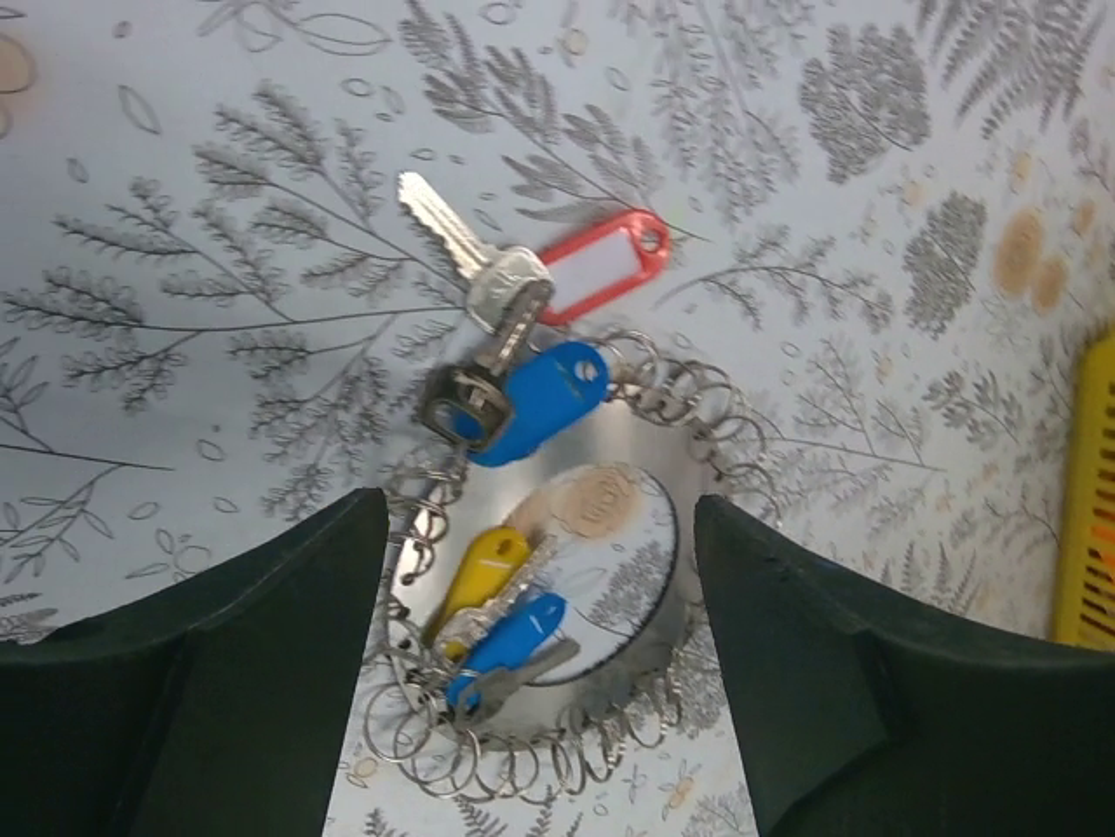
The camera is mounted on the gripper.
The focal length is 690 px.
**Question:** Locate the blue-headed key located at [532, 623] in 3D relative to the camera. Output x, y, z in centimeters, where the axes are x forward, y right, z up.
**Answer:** [22.3, -0.4, -6.5]

